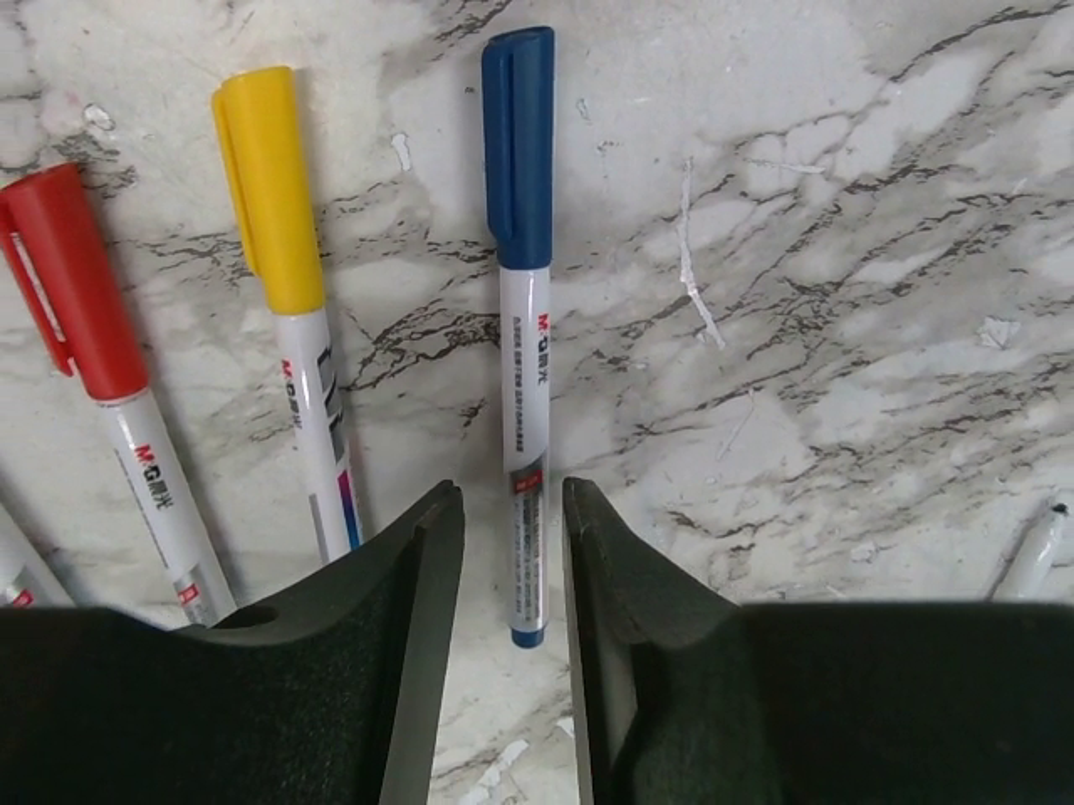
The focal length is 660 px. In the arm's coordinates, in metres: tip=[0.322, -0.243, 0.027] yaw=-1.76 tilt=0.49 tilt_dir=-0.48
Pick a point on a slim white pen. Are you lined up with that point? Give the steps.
Slim white pen: pixel (51, 227)
Going straight down, the gripper lands at: (511, 493)
Offset right in the picture ≈ -0.078 m
Offset up in the picture ≈ 0.061 m
Picture right, in the arm's axes = (cos(yaw), sin(yaw)) = (cos(-1.76), sin(-1.76)) = (-0.188, -0.982)
Picture up, in the arm's axes = (-sin(yaw), cos(yaw)) = (0.982, -0.188)
Move = offset right × picture right + offset up × picture up = -0.078 × (-0.188, -0.982) + 0.061 × (0.982, -0.188) = (0.075, 0.065) m
Goal = tip + move = (0.322, -0.243) + (0.075, 0.065) = (0.397, -0.178) m
Length of the move = √(0.075² + 0.065²) = 0.099 m
Lined up (within 0.02 m)? 0.099 ≥ 0.02, so no
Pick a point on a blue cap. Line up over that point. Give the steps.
Blue cap: pixel (521, 57)
Going straight down, the gripper lands at: (511, 493)
Offset right in the picture ≈ 0.003 m
Offset up in the picture ≈ 0.087 m
Picture right, in the arm's axes = (cos(yaw), sin(yaw)) = (cos(-1.76), sin(-1.76)) = (-0.188, -0.982)
Picture up, in the arm's axes = (-sin(yaw), cos(yaw)) = (0.982, -0.188)
Move = offset right × picture right + offset up × picture up = 0.003 × (-0.188, -0.982) + 0.087 × (0.982, -0.188) = (0.085, -0.019) m
Goal = tip + move = (0.322, -0.243) + (0.085, -0.019) = (0.407, -0.262) m
Length of the move = √(0.085² + (-0.019)²) = 0.087 m
Lined up before the move (within 0.02 m)? 0.087 ≥ 0.02, so no
